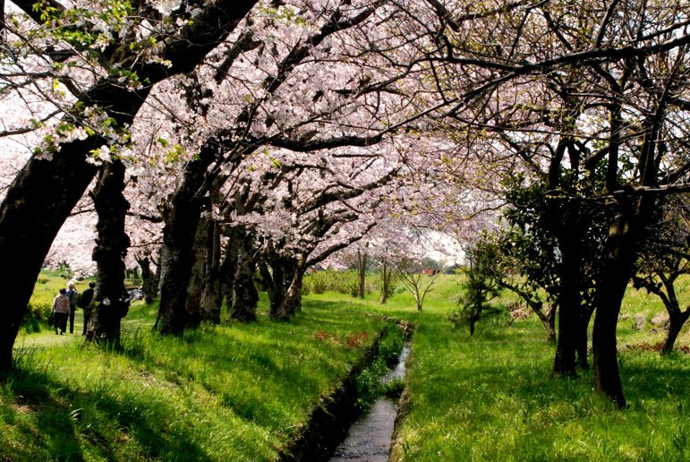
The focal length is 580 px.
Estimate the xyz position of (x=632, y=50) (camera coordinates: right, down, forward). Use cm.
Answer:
(191, -120, 391)

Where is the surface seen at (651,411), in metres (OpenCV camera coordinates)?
(3.89, 2.29, 7.24)

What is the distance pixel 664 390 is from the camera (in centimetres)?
877

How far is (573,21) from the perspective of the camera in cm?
849

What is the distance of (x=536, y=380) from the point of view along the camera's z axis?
10.6 meters

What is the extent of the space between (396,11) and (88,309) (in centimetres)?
1639

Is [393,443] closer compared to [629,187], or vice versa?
[629,187]

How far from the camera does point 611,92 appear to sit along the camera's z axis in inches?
211

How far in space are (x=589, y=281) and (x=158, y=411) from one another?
9370 millimetres

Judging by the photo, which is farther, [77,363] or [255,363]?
[255,363]

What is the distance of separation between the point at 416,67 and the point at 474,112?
2587mm

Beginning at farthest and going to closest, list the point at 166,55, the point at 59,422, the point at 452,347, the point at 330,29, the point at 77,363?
the point at 452,347 > the point at 330,29 > the point at 77,363 > the point at 166,55 > the point at 59,422

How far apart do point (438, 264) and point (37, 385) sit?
6742 cm

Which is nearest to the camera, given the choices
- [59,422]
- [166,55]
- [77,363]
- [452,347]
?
[59,422]

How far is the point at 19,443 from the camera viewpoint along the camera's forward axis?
16.0 ft

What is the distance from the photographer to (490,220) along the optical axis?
25.9 m

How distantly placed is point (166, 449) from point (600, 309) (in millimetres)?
5816

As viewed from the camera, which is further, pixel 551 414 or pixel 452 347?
pixel 452 347

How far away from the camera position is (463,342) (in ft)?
67.2

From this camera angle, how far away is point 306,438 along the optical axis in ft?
29.4

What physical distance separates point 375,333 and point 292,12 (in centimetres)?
1758

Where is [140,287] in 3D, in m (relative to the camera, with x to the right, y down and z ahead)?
(-18.36, 5.13, 52.62)

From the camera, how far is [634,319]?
73.7 feet
